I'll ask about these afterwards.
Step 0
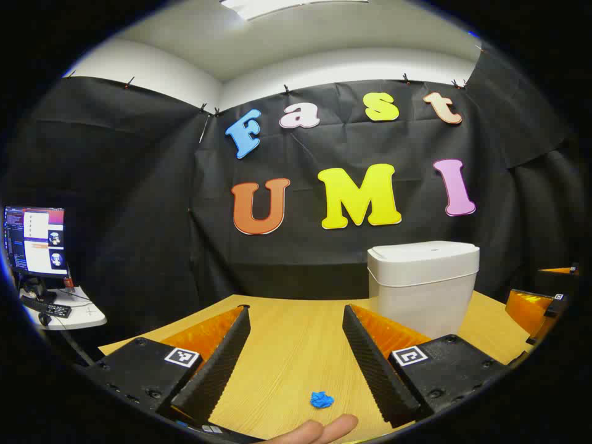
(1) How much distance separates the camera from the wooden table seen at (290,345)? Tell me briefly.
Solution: It's roughly 43.9 centimeters from the lens.
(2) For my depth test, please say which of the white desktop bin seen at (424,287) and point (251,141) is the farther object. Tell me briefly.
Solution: Point (251,141), I'd say.
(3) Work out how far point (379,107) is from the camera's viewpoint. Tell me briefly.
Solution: It's roughly 91.1 centimeters from the lens.
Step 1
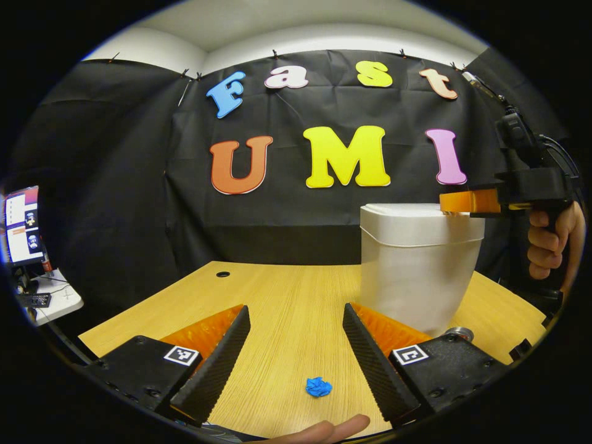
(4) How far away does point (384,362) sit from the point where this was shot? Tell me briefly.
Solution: Close to 6.2 centimeters.
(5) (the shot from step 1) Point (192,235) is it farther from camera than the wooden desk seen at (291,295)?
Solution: yes
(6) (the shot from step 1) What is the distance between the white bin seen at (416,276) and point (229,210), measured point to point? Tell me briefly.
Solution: They're about 80.8 centimeters apart.
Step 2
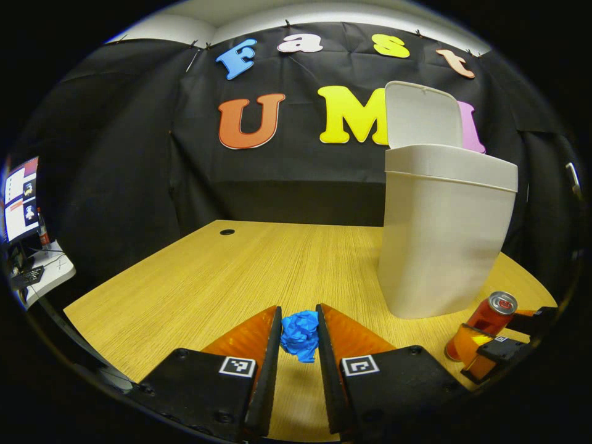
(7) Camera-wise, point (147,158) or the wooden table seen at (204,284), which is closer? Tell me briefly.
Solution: The nearer one is the wooden table seen at (204,284).
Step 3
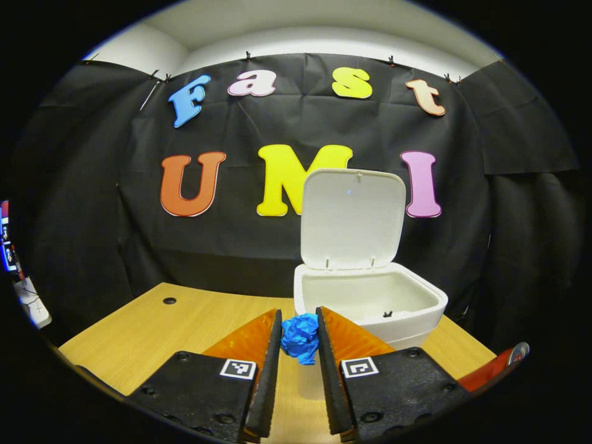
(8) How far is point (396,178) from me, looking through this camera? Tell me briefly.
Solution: About 33.7 centimeters.
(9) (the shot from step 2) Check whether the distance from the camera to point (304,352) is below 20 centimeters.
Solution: yes
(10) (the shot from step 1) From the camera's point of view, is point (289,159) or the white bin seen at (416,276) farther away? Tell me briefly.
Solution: Point (289,159) lies farther out.
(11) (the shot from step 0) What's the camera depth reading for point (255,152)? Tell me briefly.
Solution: I'd say 104.2 centimeters.
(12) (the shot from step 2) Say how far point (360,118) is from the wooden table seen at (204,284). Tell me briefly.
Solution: Somewhere around 84.8 centimeters.
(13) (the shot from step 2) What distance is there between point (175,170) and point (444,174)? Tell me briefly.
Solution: Around 101.5 centimeters.
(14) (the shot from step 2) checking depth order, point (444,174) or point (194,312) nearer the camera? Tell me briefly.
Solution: That's point (444,174).
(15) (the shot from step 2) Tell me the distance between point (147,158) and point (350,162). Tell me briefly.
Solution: Around 90.5 centimeters, point to point.
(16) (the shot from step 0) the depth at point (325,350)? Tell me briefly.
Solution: Estimated at 40.3 centimeters.
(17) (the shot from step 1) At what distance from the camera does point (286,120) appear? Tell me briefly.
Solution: 85.9 centimeters or so.
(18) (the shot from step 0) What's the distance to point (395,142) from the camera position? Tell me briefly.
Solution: It's roughly 86.7 centimeters from the lens.
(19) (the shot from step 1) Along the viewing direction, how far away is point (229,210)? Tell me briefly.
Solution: 87.2 centimeters.
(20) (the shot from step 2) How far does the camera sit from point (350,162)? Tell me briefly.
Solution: Maybe 72.1 centimeters.
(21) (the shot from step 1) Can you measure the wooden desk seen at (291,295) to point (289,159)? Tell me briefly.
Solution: roughly 65.5 centimeters
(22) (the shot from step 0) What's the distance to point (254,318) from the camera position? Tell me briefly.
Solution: It's 62.6 centimeters away.
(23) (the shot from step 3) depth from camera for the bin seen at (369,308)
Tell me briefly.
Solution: Looks like 36.8 centimeters.
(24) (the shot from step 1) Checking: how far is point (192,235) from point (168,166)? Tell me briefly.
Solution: Looks like 44.7 centimeters.
